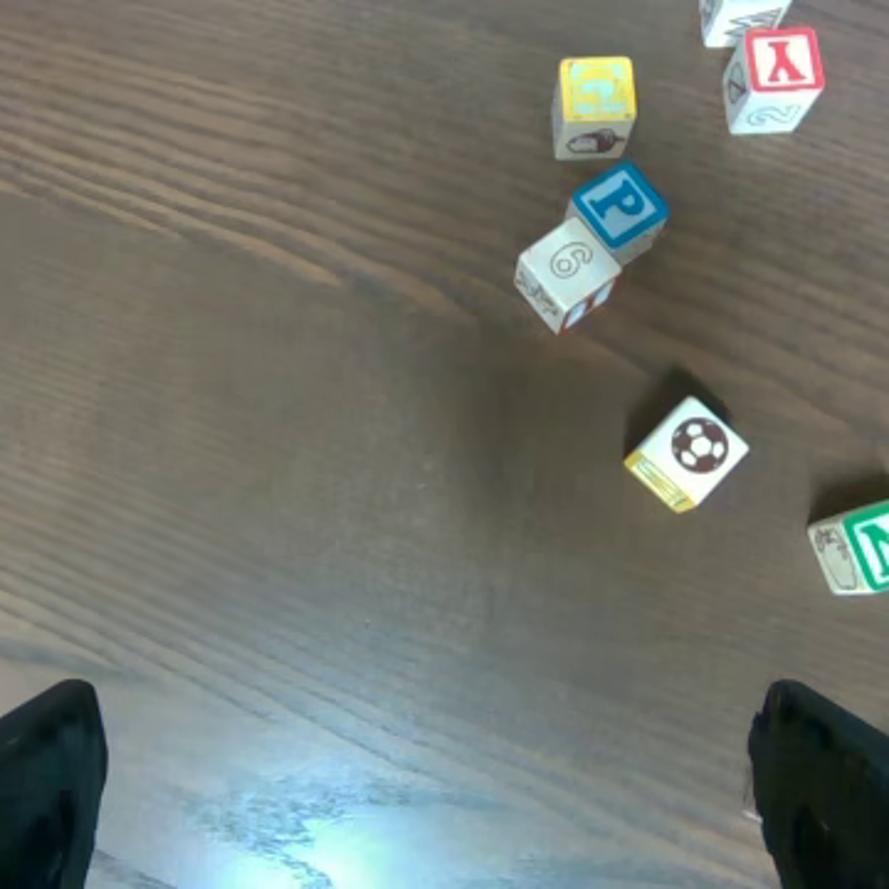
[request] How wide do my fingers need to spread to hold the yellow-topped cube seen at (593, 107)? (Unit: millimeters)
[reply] About 34 mm.
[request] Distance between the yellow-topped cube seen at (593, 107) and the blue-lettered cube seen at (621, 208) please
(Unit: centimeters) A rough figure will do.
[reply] About 5 cm.
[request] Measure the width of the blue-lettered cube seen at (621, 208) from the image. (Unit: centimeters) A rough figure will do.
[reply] About 3 cm.
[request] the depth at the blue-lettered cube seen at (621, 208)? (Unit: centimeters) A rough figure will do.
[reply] About 32 cm.
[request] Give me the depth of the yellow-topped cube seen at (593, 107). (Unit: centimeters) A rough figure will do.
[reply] About 33 cm.
